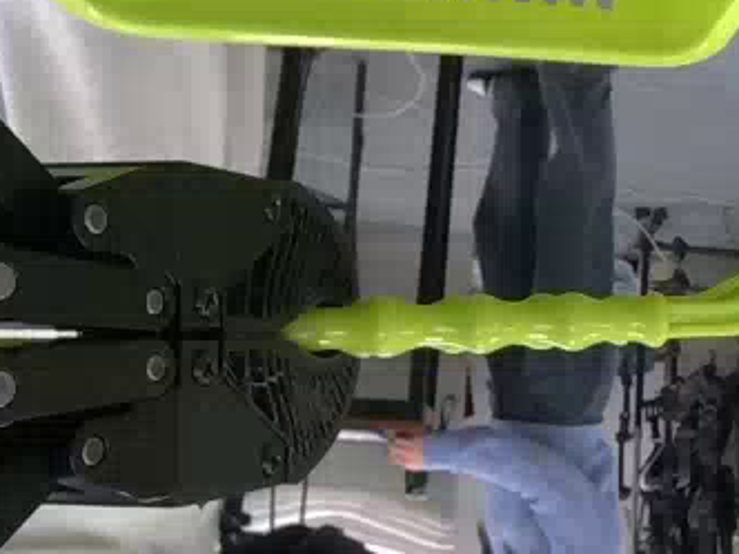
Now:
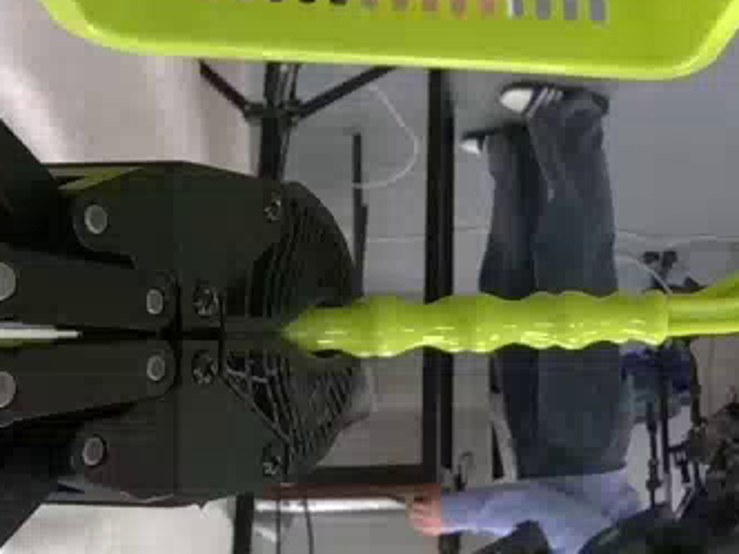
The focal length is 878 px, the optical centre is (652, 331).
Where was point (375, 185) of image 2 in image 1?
[375, 116]
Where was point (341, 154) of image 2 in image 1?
[345, 82]
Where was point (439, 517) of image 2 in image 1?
[421, 455]
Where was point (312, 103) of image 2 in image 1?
hidden
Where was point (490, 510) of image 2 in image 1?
[472, 454]
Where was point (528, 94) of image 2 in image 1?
hidden
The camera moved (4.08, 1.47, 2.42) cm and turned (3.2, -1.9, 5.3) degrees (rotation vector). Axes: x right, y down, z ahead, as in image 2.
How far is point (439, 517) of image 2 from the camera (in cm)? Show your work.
Match in image 1: (421, 455)
Lens distortion: small
Without the rotation = (421, 455) rotated by (-3.2, 1.9, -5.3) degrees = (464, 524)
Shift in x = 464 − 439 = 25 px
Pixels from centre = 464 − 652 = -188 px
Depth = (focal length × move right − pixels from centre × move ahead) / shift = (878 × 4.08 − (-188) × 2.42) / 25 = (3582.24 − (-454.96)) / 25 = 4037.2 / 25 = 161.5 cm
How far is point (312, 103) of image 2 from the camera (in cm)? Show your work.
Match in image 1: hidden, so can't triangulate
Depth by eye ≈ 121.4 cm
